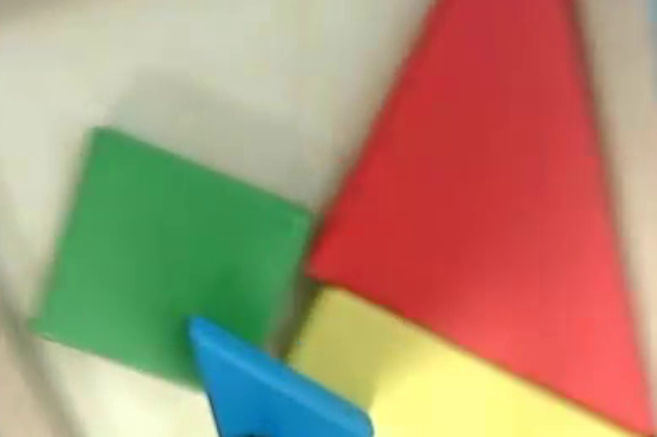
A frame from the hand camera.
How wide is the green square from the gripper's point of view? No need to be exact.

About 36 mm across.

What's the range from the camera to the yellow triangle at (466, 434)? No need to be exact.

Roughly 132 mm.

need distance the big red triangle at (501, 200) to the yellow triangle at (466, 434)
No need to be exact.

Approximately 41 mm.

